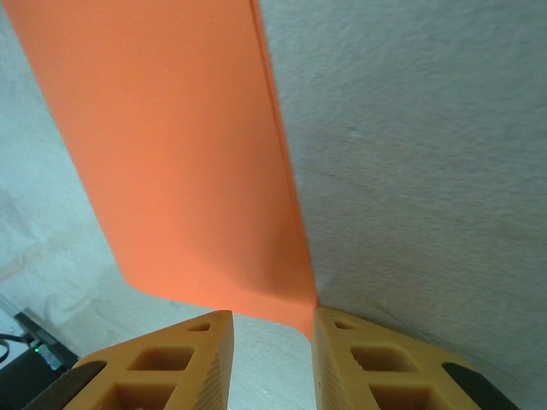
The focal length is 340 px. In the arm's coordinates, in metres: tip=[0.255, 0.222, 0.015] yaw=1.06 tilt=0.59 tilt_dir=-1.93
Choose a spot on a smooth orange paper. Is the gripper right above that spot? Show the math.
Smooth orange paper: at (158, 89)
Spot straight below the gripper: (287, 308)
Gap right in the image ≈ -0.039 m
Gap up in the image ≈ 0.059 m
Image right, in the arm's axes = (cos(yaw), sin(yaw)) = (cos(1.06), sin(1.06)) = (0.489, 0.872)
Image up, in the arm's axes = (-sin(yaw), cos(yaw)) = (-0.872, 0.489)
Move = gap right * image right + gap up * image up = -0.039 * (0.489, 0.872) + 0.059 * (-0.872, 0.489) = (-0.071, -0.005) m
New position = tip + move = (0.255, 0.222) + (-0.071, -0.005) = (0.184, 0.217) m
Distance to move = sqrt((-0.071)^2 + (-0.005)^2) = 0.071 m
Lined up (within 0.02 m)? 0.071 >= 0.02, so no
